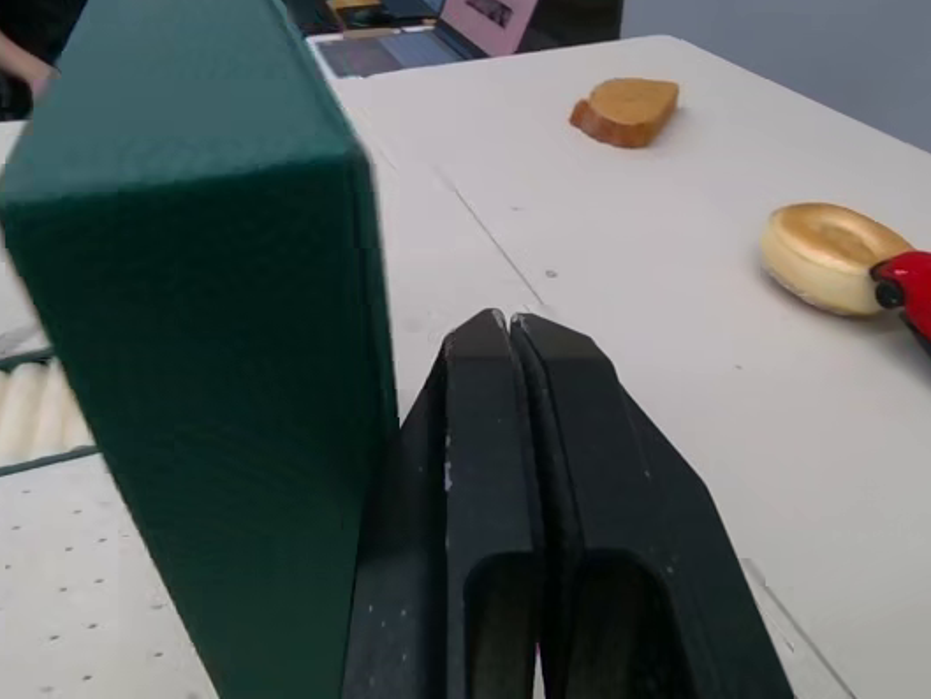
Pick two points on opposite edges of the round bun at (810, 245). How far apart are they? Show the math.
True size ≈ 6.3 cm
Opposite edges: (769, 224), (867, 274)
Size in the image = √((867 − 769)² + (274 − 224)²) = 110 px
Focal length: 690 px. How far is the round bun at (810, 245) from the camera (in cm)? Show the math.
Depth = focal length × true size / size in the image = 690 × 6.3 / 110 = 39.5 cm
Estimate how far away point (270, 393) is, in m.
0.07
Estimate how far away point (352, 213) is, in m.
0.07
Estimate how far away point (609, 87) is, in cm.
62.2
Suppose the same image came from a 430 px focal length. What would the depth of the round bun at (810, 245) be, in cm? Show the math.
Depth = focal length × true size / size in the image = 430 × 6.3 / 110 = 24.6 cm
